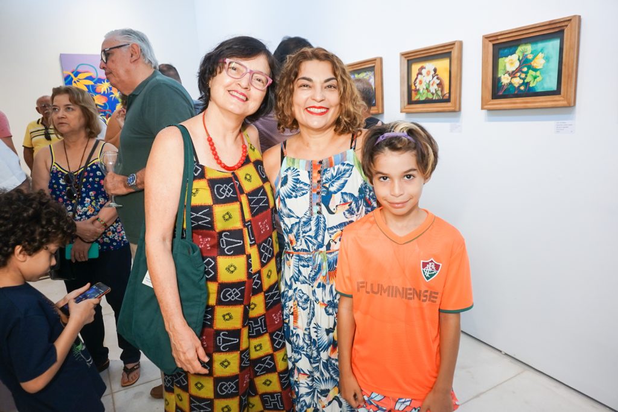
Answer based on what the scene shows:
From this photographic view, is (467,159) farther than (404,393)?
Yes

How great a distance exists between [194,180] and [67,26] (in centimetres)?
522

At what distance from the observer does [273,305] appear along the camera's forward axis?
1578mm

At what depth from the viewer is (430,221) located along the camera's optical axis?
1323mm

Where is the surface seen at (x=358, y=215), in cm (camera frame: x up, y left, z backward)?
(-3, -19, -154)

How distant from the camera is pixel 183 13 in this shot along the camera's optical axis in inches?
238

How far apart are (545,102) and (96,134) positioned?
105 inches

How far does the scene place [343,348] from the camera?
4.72ft

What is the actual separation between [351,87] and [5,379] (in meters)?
1.71

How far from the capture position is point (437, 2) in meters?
2.76

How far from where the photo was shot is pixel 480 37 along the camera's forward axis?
2533mm

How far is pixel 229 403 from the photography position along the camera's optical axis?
151 cm

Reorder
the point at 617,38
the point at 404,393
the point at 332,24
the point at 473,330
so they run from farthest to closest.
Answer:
the point at 332,24 > the point at 473,330 > the point at 617,38 > the point at 404,393

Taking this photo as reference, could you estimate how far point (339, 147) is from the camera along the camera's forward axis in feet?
5.15

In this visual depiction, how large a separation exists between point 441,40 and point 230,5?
3745 millimetres

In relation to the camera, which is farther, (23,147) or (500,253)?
(23,147)

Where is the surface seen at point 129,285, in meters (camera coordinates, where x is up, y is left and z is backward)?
(-0.28, 0.63, -1.45)

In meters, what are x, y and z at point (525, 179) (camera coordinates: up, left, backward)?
(0.16, -1.29, -2.45)

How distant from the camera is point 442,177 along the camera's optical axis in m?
3.00

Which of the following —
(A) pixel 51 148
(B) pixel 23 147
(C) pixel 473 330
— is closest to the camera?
(A) pixel 51 148

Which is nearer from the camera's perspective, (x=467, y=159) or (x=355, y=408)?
(x=355, y=408)

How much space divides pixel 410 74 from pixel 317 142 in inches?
69.6

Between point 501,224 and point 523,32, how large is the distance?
3.74 ft
